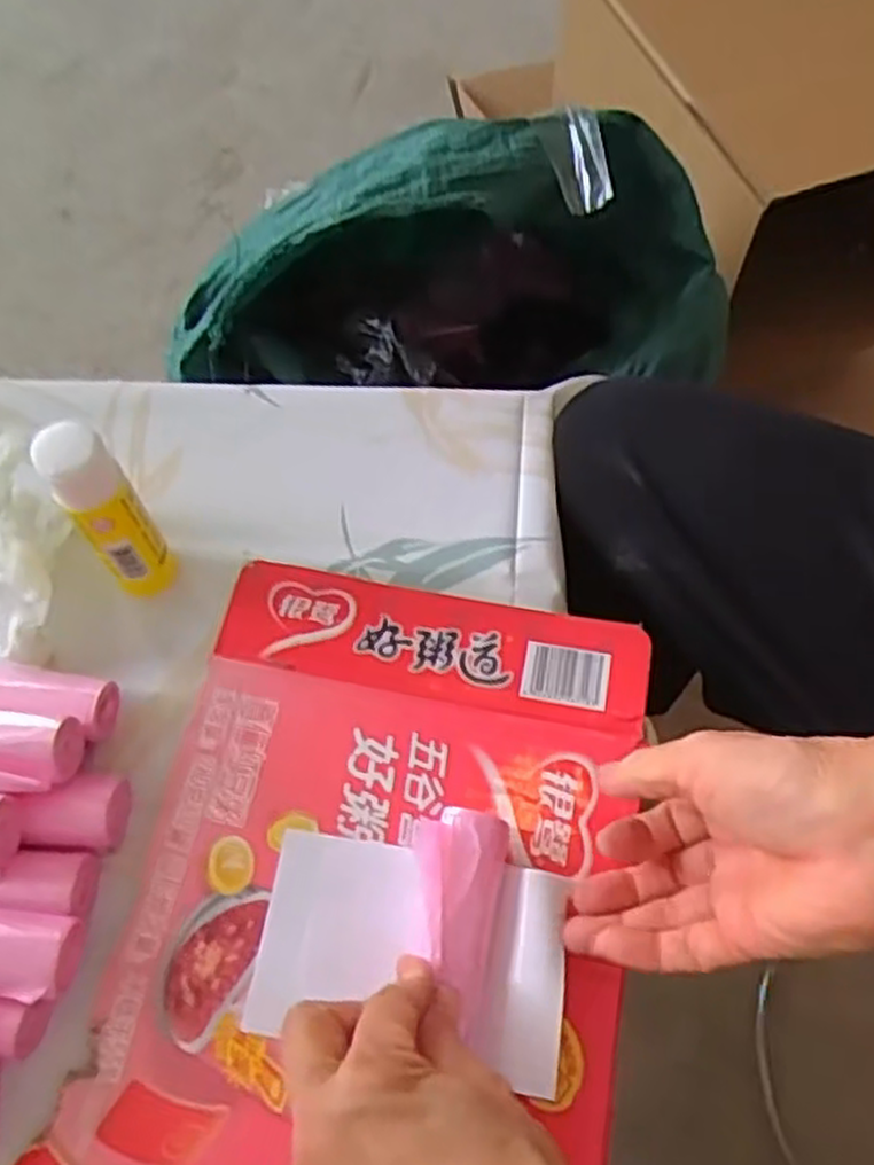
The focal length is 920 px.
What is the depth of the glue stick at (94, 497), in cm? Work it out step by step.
Edges: (49, 425), (161, 592)
Physical span ≈ 8.8 cm
Span in the image = √((161 − 49)² + (592 − 425)²) = 201 px
Distance = focal length × physical span ÷ span in the image = 920 × 8.8 ÷ 201 = 40.3 cm
